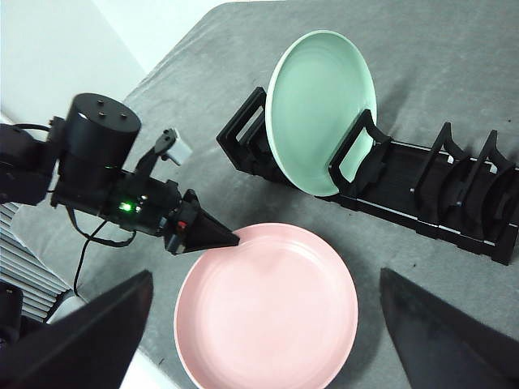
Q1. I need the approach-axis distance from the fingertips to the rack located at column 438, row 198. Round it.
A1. Approximately 11 inches

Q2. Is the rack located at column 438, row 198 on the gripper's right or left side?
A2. Right

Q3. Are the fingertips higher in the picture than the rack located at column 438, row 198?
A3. No

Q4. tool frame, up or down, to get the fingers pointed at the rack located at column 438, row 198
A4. Down

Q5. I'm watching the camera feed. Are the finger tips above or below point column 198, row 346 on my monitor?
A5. Above

